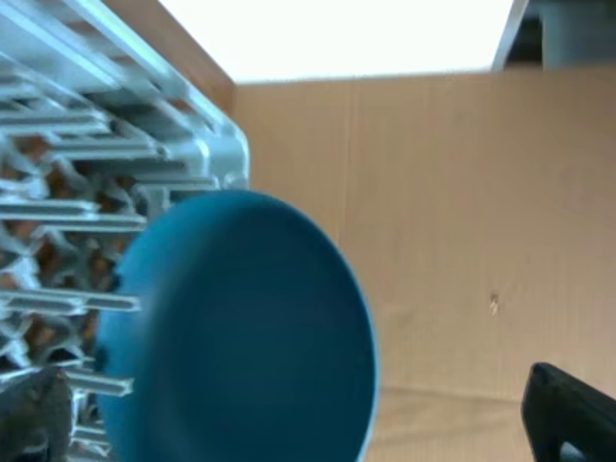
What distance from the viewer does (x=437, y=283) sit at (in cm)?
58.1

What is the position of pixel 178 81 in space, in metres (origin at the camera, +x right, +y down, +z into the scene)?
(-0.094, -0.109, 0.337)

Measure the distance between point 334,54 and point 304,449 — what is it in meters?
0.477

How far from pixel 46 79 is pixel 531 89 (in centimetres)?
53.6

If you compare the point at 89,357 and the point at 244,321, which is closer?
the point at 244,321

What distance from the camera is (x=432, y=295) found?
0.581 meters

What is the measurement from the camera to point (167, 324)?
1.113 ft

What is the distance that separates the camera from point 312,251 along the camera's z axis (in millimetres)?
276

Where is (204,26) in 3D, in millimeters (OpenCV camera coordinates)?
(-123, -243, 547)

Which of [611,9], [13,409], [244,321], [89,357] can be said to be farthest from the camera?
[611,9]

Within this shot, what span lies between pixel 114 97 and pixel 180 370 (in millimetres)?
209

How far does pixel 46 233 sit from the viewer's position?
324 mm

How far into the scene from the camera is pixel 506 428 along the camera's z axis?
1.773 ft

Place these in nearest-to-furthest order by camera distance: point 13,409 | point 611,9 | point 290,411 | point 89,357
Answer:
1. point 13,409
2. point 290,411
3. point 89,357
4. point 611,9

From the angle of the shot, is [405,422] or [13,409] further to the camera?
[405,422]

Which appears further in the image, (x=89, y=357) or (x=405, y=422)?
(x=405, y=422)

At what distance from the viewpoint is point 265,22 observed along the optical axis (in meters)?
0.526

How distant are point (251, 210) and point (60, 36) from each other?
0.492ft

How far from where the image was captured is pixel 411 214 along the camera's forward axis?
1.968 feet

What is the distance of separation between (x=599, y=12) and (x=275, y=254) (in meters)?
0.499

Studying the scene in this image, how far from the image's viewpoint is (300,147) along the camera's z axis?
2.145 ft

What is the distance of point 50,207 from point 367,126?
1.476 ft

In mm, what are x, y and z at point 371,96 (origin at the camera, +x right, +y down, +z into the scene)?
(87, -184, 635)
